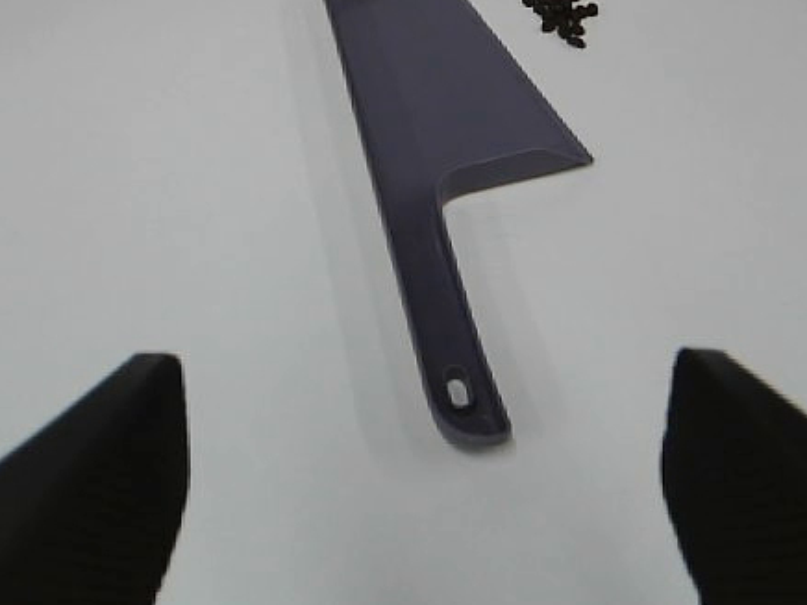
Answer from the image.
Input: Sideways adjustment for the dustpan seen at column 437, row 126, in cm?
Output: 1.3 cm to the right
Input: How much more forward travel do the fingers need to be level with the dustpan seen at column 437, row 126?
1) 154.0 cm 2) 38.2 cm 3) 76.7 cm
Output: 2
